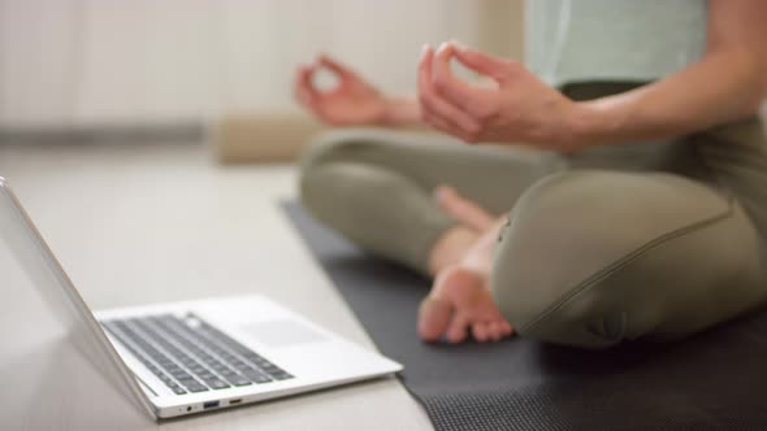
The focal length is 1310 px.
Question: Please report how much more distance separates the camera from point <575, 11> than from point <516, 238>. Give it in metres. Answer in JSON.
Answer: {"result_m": 0.20}

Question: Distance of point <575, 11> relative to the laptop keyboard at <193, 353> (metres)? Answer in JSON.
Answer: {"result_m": 0.58}

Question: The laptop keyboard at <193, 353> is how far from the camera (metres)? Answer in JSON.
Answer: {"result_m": 1.34}

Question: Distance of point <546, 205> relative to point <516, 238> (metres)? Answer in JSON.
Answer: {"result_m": 0.04}

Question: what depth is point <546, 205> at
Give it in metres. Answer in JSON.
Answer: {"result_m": 1.30}

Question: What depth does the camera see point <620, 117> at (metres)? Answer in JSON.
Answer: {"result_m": 1.31}

